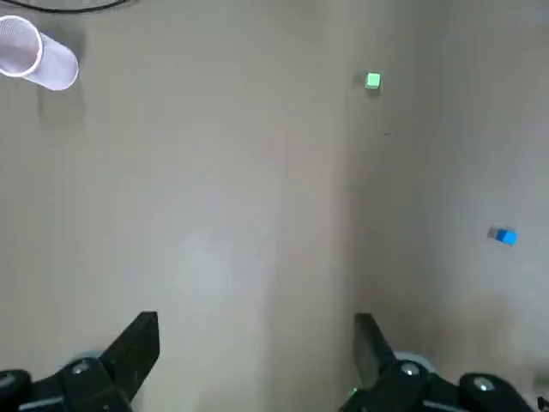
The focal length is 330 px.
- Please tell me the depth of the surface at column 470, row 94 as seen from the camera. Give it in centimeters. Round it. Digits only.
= 58
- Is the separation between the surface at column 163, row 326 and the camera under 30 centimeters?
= No
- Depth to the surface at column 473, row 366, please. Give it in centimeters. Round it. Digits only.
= 62
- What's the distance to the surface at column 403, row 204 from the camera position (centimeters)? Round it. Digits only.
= 60
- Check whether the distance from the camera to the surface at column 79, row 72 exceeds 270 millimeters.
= Yes
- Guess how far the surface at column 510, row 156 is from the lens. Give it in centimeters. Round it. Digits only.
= 58
